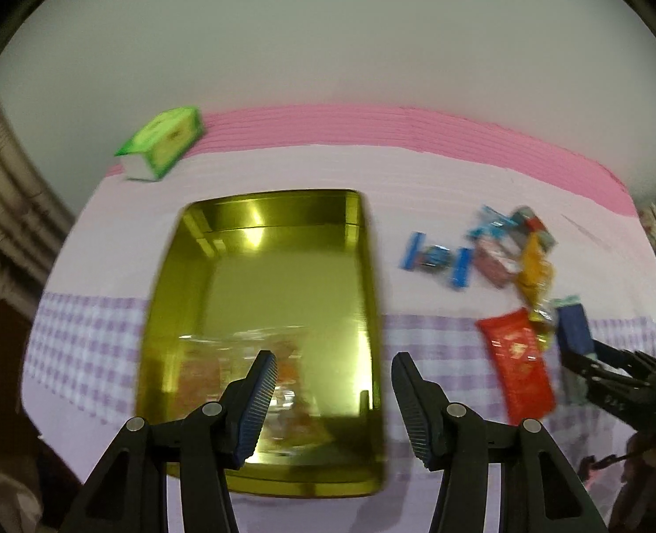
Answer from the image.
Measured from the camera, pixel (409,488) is 5.7 inches away.
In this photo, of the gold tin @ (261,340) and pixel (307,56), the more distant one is pixel (307,56).
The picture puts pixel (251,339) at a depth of 8.4 inches.
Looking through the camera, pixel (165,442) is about 2.2 inches away.
